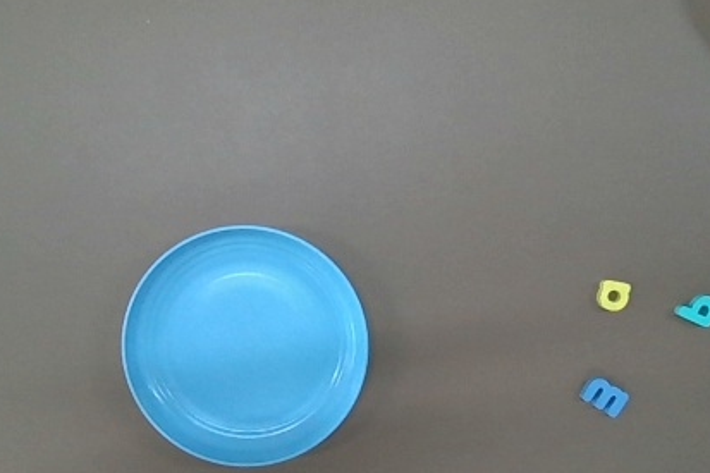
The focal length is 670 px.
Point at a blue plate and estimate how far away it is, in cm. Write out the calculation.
Position in the image: (246, 324)
Endpoints: (122, 345), (367, 345)
Apparent size = 367 − 122 = 245 px
Actual size ≈ 19.6 cm
Distance = focal length × actual size ÷ apparent size = 670 × 19.6 ÷ 245 = 53.6 cm
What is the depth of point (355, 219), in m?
0.55
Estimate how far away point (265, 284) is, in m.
0.55
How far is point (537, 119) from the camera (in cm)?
54.1
